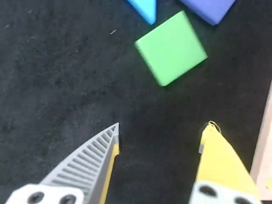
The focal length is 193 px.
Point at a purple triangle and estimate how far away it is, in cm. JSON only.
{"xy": [210, 8], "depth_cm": 12.3}
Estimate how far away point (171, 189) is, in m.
0.156
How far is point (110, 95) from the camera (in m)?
0.137
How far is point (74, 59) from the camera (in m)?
0.130
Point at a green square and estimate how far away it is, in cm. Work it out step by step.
Pixel: (171, 47)
Opposite edges: (147, 65), (195, 33)
Size in the image = sqrt((195 - 147)^2 + (65 - 33)^2) = 58 px
Real size: about 3.6 cm
Depth = focal length * real size / size in the image = 193 * 3.6 / 58 = 12.0 cm
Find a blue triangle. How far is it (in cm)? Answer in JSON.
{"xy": [142, 7], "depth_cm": 11.9}
